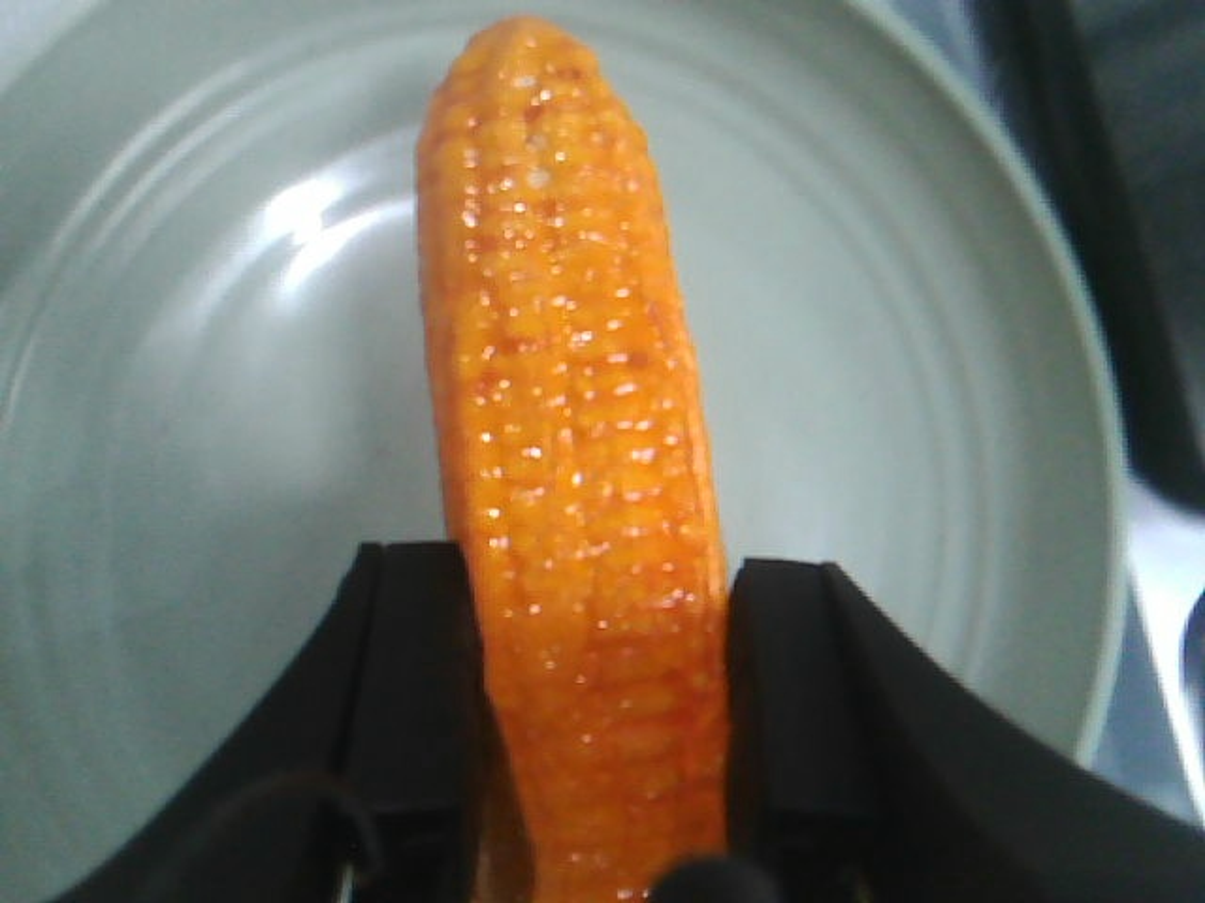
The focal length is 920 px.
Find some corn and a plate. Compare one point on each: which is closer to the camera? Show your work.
Corn: pixel (578, 499), depth ≈ 10.6 cm
Plate: pixel (215, 412), depth ≈ 15.6 cm
Compare the depths: 10.6 < 15.6
Closer to the camera: corn
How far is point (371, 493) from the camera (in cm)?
15.8
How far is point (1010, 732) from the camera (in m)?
0.080
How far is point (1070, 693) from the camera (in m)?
0.149
